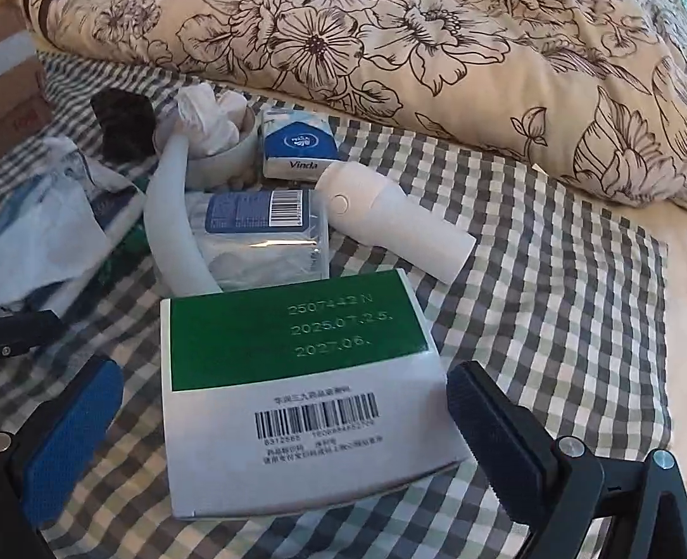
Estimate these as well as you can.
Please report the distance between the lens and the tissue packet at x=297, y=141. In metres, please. 0.262 metres
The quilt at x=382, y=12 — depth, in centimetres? 29.2 centimetres
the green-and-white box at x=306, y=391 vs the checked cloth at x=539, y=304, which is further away the checked cloth
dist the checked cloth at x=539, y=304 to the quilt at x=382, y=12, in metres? 0.275 metres
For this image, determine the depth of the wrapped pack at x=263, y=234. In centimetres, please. 17.7 centimetres
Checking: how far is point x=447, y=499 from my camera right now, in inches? 6.4 inches
